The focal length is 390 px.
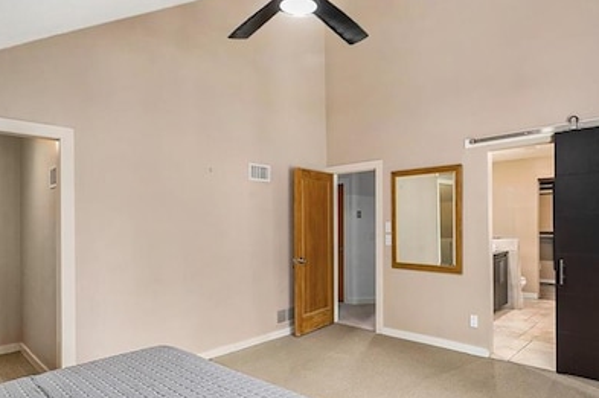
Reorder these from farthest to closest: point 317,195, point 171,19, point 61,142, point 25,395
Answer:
point 317,195 > point 171,19 > point 61,142 > point 25,395

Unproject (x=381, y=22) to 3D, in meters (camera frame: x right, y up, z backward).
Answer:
(1.06, 2.17, -4.93)

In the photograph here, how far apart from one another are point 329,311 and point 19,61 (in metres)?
4.04

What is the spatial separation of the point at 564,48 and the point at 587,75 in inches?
13.4

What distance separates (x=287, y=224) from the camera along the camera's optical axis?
4934mm

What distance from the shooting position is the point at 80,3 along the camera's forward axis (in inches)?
93.6

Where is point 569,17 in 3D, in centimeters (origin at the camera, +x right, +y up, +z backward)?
(243, 162, -335)

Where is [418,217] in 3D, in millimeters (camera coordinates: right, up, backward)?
(1445, -226, -4540)

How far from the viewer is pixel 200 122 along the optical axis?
167 inches

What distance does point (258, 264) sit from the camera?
182 inches

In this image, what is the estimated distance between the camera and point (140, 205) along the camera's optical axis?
3.80m

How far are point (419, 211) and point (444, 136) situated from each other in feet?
2.97

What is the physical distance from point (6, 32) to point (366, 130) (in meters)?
3.55

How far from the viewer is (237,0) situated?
457 centimetres

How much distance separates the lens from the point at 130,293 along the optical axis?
3.68 metres

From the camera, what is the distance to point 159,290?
3847 millimetres

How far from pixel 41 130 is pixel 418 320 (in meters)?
3.99

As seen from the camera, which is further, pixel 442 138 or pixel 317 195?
pixel 317 195

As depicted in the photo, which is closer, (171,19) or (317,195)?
(171,19)

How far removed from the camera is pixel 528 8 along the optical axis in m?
3.63

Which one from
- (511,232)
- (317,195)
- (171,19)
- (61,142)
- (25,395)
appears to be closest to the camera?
(25,395)

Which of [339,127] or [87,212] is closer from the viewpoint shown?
[87,212]

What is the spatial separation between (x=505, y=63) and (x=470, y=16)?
68 cm
